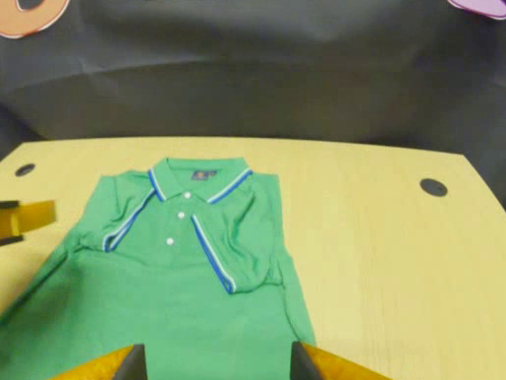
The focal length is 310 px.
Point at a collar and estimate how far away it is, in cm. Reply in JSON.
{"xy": [170, 179], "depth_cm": 53.3}
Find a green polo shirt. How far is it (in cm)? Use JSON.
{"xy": [166, 276], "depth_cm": 37.4}
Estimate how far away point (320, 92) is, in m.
0.54
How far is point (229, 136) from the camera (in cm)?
66.3
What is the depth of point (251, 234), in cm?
41.3
